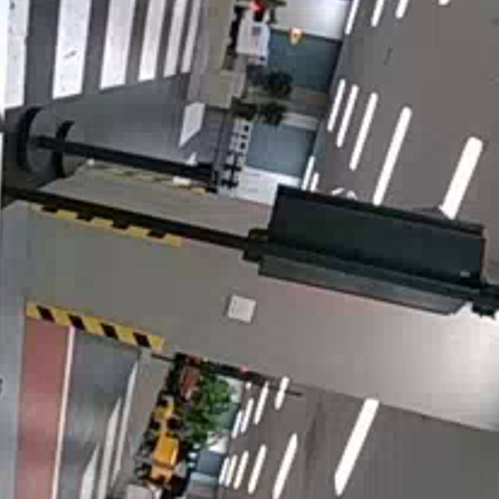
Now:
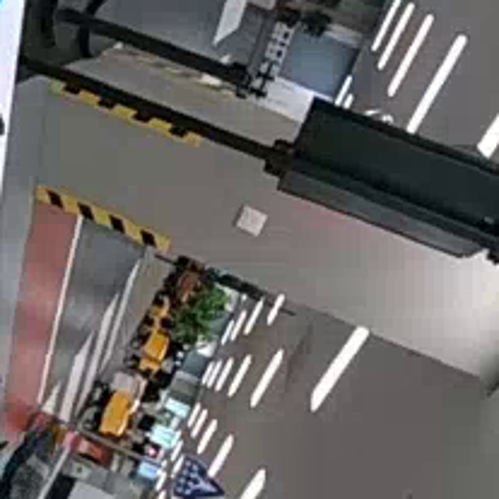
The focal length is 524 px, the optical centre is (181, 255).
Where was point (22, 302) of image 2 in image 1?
[23, 425]
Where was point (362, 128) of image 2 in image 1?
[328, 207]
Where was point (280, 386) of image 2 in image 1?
[301, 473]
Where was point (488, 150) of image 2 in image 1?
[451, 209]
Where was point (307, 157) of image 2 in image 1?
[282, 241]
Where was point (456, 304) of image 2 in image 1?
[457, 361]
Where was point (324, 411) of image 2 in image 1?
[349, 492]
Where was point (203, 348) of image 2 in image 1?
[215, 445]
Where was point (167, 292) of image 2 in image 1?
[170, 392]
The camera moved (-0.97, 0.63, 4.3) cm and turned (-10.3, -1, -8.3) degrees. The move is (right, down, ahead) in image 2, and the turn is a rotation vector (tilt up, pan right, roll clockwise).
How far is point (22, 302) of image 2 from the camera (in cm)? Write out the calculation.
In image 1: (23, 425)
Lens distortion: small
Corrected for the turn = (23, 425) rotated by (10.3, 1, 8.3) degrees = (23, 303)
Shift in x = 23 − 22 = 1 px, too small to triangulate
Estimated depth ≈ 349.2 cm
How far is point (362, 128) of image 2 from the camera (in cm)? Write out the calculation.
In image 1: (328, 207)
Lens distortion: small
Corrected for the turn = (328, 207) rotated by (10.3, 1, 8.3) degrees = (355, 133)
Shift in x = 355 − 362 = -7 px, too small to triangulate
Estimated depth ≈ 167.8 cm
